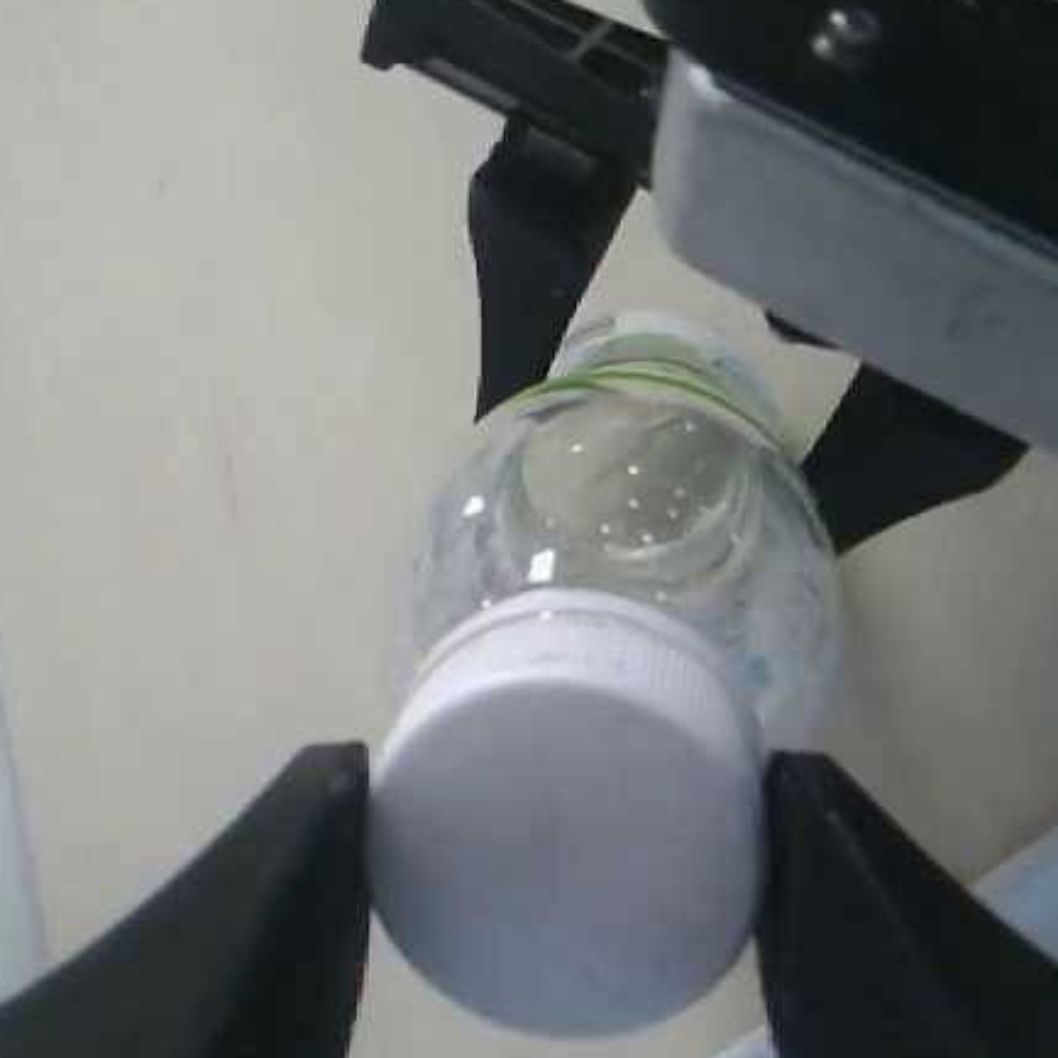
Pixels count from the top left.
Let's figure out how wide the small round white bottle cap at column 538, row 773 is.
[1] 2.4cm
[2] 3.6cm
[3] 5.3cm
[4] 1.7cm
2

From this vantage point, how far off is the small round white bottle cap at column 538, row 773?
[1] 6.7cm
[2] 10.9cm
2

